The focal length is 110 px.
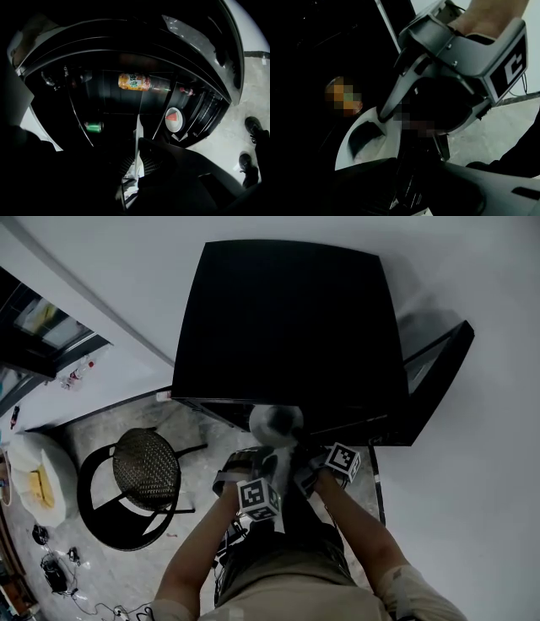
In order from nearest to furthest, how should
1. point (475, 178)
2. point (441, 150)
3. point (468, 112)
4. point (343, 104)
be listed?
point (475, 178), point (468, 112), point (343, 104), point (441, 150)

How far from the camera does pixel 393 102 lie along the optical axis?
13.8cm

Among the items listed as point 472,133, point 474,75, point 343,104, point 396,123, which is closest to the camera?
point 474,75

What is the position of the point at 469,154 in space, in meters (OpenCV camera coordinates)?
(0.455, 0.333, 0.687)

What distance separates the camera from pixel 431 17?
9.8 centimetres

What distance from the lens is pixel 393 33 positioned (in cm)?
18.1

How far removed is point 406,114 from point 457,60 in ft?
0.300

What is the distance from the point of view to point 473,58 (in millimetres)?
76

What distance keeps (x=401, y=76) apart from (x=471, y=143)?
839 millimetres

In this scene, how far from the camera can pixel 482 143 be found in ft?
2.283

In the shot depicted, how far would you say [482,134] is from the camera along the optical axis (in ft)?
2.394

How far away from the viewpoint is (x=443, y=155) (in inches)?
25.02

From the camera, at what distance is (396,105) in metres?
0.140

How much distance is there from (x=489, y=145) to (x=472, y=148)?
0.133 meters

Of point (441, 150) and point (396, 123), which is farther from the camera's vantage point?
point (441, 150)

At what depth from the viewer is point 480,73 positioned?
0.230ft

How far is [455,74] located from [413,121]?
0.078 meters

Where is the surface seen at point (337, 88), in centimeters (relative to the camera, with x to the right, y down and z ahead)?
(-17.1, -5.0, 25.4)

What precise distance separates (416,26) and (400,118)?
115 millimetres

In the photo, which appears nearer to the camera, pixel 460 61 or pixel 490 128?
pixel 460 61

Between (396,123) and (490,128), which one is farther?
(490,128)

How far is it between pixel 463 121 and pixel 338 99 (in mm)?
285

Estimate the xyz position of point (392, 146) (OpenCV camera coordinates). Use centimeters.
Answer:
(-1.6, 4.8, 13.3)
